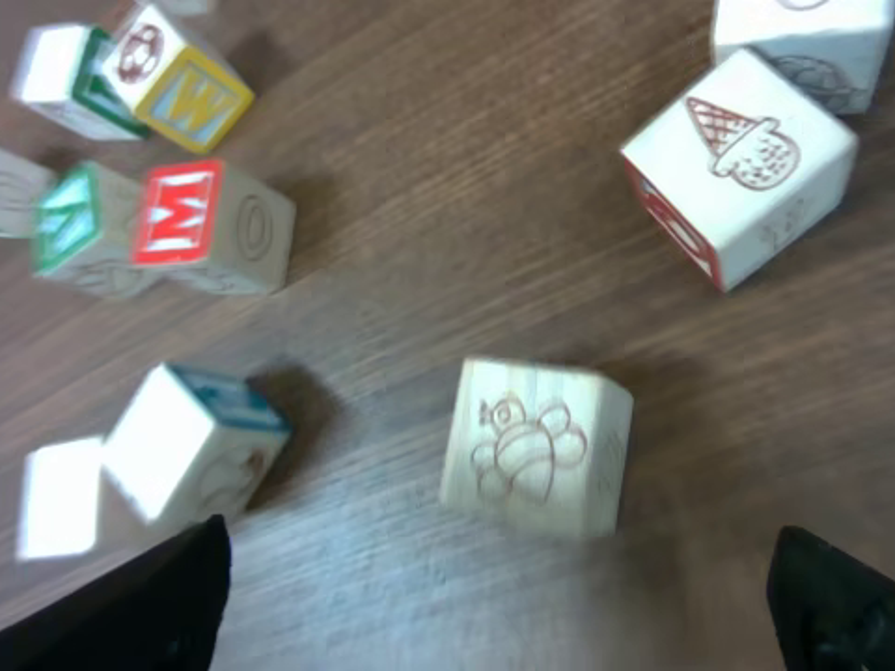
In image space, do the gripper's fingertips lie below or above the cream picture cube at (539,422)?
below
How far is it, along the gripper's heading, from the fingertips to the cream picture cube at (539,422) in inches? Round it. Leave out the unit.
1
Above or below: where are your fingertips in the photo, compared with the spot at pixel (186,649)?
above
